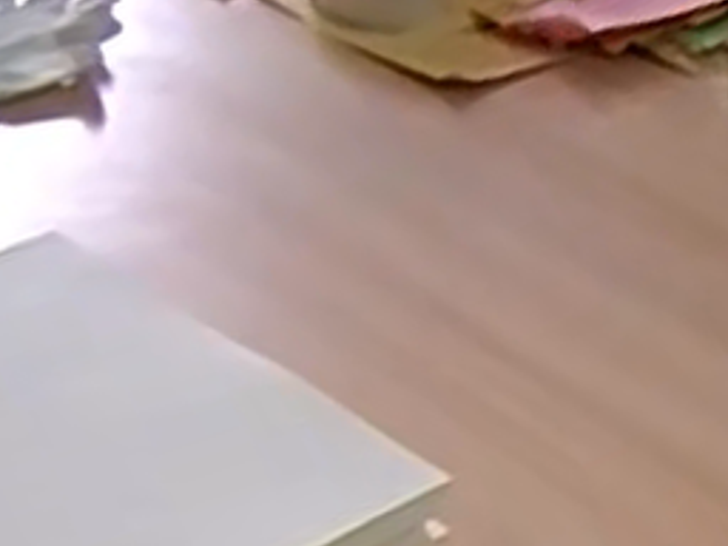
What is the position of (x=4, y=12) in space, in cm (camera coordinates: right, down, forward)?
(-21.7, -15.6, 116.9)

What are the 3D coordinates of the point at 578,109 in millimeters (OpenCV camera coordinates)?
(131, -99, 1160)

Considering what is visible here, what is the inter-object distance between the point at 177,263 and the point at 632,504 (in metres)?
0.281

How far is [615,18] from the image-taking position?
1.236m

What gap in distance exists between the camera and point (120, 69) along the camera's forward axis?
45.57 inches

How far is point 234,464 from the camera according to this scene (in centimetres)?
78.6

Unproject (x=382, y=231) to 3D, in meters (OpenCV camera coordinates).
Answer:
(0.010, -0.022, 1.013)

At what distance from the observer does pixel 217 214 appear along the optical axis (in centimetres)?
102.3

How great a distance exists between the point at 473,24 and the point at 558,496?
1.571ft

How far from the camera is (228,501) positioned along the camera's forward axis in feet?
2.535

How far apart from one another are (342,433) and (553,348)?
6.32 inches

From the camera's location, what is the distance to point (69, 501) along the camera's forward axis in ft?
2.551

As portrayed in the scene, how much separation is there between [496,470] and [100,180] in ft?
1.086

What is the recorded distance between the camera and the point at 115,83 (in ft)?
3.757

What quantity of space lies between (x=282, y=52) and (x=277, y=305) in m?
0.300

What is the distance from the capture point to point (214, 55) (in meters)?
1.185

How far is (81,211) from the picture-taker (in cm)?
102.7

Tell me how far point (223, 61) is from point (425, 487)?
0.474m
